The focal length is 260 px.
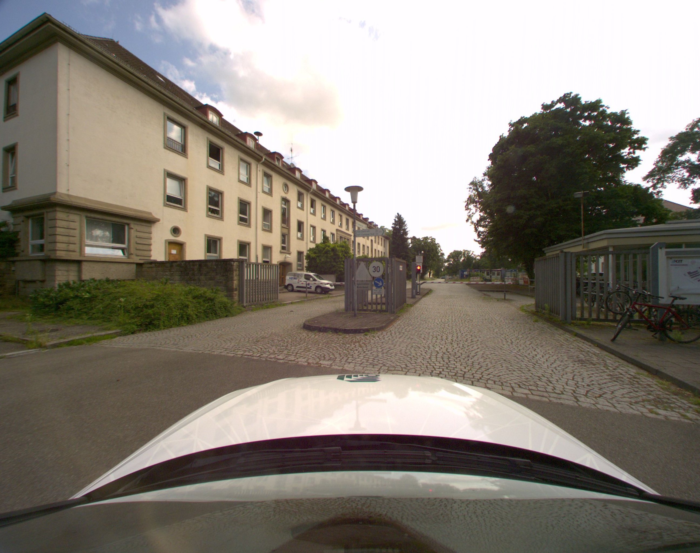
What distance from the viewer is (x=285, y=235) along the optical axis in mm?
29587

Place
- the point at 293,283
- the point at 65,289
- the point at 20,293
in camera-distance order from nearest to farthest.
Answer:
the point at 65,289 < the point at 20,293 < the point at 293,283

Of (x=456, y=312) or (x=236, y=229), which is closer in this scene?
(x=456, y=312)

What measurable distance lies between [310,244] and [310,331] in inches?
1037

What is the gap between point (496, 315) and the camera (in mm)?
10173

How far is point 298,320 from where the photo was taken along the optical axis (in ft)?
29.4

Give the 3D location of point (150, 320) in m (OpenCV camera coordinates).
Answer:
(-6.58, 1.43, 8.43)

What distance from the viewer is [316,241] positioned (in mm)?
33924

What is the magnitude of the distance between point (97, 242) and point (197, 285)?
5537mm

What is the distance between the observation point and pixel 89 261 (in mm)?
12406

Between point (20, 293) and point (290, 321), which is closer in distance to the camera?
point (290, 321)

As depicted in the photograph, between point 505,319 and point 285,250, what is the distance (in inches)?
910

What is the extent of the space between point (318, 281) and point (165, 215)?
37.3 ft

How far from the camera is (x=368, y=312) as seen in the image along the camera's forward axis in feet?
32.3

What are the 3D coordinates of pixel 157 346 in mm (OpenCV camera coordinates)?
(-4541, 1622, 6011)

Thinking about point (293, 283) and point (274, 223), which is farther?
point (274, 223)

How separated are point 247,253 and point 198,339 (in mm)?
17119

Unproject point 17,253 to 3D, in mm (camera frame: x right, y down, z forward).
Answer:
(-16217, -1028, 12596)

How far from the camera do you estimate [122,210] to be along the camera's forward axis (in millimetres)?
13775

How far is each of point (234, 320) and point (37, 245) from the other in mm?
11520

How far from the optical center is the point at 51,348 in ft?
21.0

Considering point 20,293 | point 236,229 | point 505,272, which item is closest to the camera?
point 20,293

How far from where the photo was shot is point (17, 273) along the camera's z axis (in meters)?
12.6
